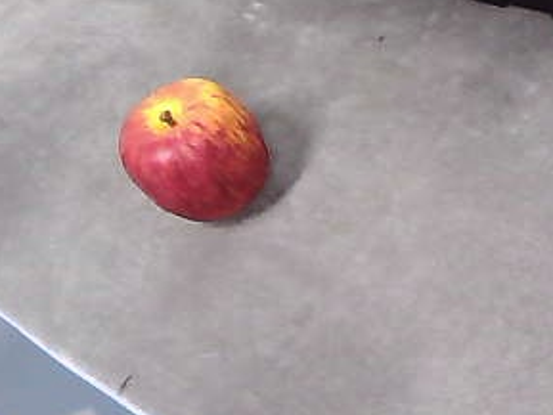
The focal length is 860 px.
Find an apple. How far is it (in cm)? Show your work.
Position in the image: (192, 148)
Edges: (145, 100), (249, 204)
Span in pixels = √((249 - 145)² + (204 - 100)²) = 147 px
Physical span ≈ 7.6 cm
Distance = focal length × physical span / span in pixels = 860 × 7.6 / 147 = 44.5 cm
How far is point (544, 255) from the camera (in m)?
0.411
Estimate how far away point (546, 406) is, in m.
0.375
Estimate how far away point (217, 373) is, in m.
0.440
